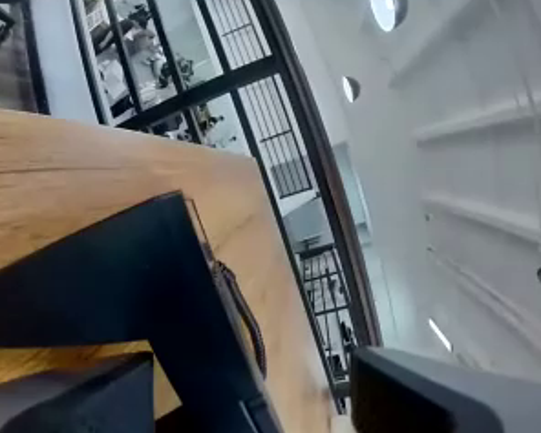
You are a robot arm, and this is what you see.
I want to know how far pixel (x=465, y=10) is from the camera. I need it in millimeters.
2501 millimeters
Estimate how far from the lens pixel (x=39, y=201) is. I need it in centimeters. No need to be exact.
13 centimeters
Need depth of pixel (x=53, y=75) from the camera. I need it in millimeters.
937 millimeters
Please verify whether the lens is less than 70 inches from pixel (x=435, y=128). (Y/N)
N
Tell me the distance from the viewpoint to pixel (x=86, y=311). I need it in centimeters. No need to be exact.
8 centimeters
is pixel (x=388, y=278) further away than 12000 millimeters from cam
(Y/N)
N
